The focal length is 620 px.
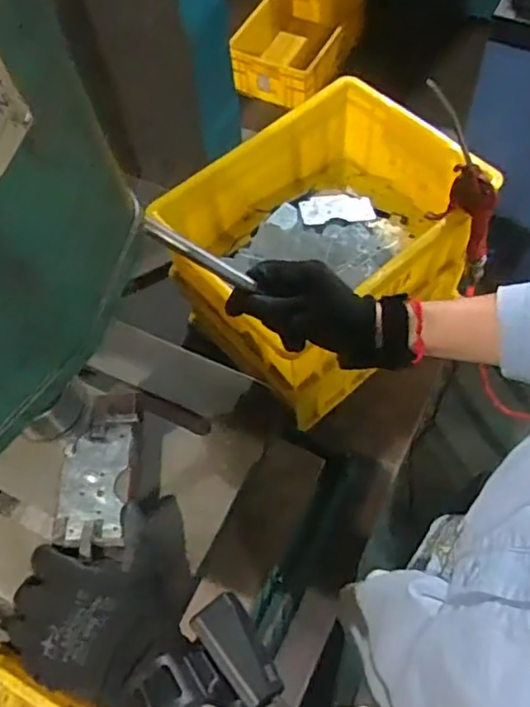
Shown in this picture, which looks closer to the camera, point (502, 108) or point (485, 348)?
point (485, 348)

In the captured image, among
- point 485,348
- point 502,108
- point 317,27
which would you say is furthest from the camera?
point 317,27

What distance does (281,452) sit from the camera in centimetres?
74.5

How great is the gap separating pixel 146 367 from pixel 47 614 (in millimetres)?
226

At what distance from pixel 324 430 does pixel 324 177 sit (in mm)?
354

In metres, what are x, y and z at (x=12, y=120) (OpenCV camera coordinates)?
(-0.082, -0.076, 0.200)

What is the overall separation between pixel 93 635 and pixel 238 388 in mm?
232

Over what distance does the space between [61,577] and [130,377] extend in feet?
0.637

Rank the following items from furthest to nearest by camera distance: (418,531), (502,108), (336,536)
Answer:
(418,531), (502,108), (336,536)

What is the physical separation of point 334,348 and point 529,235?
4.158 ft

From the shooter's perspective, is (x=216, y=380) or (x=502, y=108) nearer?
(x=216, y=380)

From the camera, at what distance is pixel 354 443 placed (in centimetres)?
83.3

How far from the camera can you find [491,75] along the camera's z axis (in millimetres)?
1225

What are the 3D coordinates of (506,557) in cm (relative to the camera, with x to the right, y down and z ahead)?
(12.8, 10.8, 32.8)

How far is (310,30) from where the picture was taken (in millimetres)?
2535

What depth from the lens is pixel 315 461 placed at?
75.0cm

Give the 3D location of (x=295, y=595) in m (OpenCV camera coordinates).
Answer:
(0.036, 0.280, 0.717)

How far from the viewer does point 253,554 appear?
72.0 cm

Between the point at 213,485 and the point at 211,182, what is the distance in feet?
1.311

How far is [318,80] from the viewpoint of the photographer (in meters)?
2.169

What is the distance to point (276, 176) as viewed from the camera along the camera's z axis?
2.711 feet

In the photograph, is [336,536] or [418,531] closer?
[336,536]

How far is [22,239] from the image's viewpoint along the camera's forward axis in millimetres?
220
